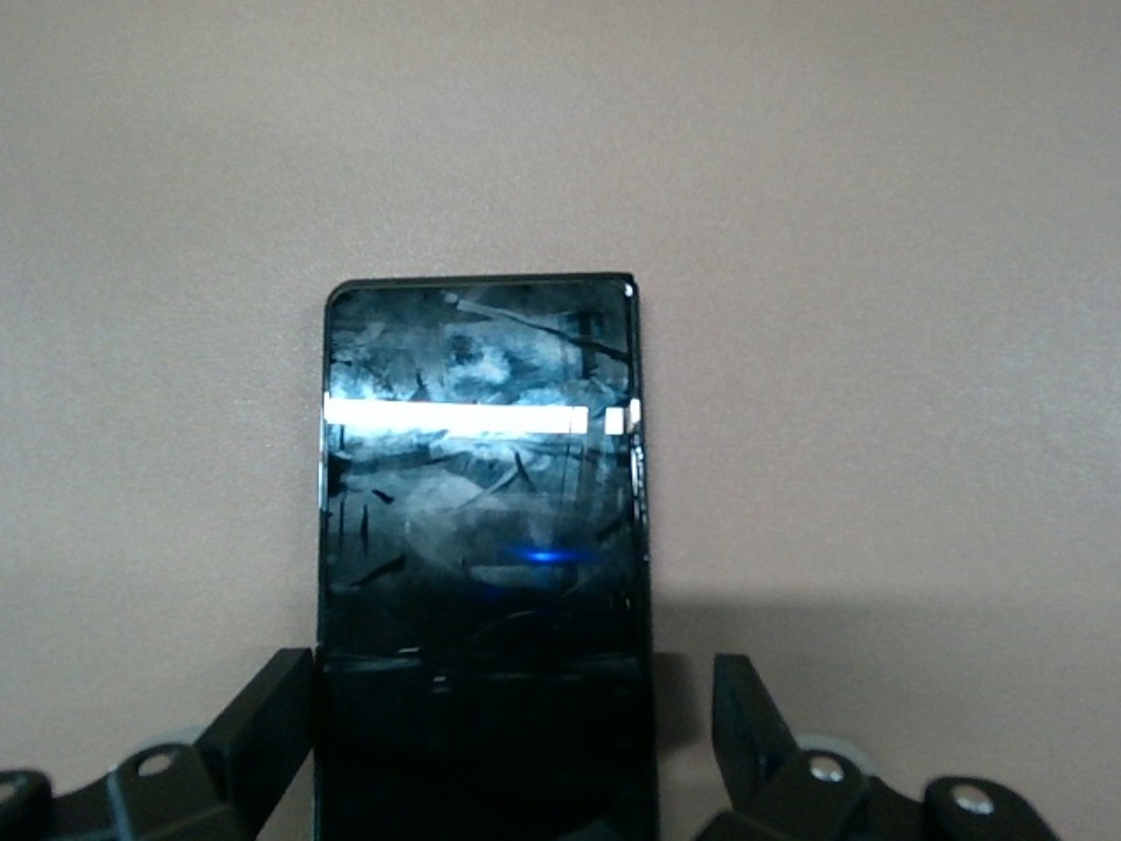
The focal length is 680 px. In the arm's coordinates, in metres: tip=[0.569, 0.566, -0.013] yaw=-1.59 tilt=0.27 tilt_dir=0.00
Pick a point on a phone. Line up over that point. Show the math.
Phone: pixel (484, 710)
Where the gripper would land: (520, 670)
Error right in the image ≈ -0.006 m
Error up in the image ≈ -0.004 m
Image right, in the arm's axes = (cos(yaw), sin(yaw)) = (cos(-1.59), sin(-1.59)) = (-0.019, -1.000)
Image up, in the arm's axes = (-sin(yaw), cos(yaw)) = (1.000, -0.019)
Move = error right × image right + error up × image up = -0.006 × (-0.019, -1.000) + (-0.004) × (1.000, -0.019) = (-0.004, 0.006) m
Target = tip + move = (0.569, 0.566) + (-0.004, 0.006) = (0.565, 0.572) m
Length of the move = √((-0.004)² + 0.006²) = 0.007 m
Already lined up (within 0.02 m)? 0.007 < 0.02, so yes
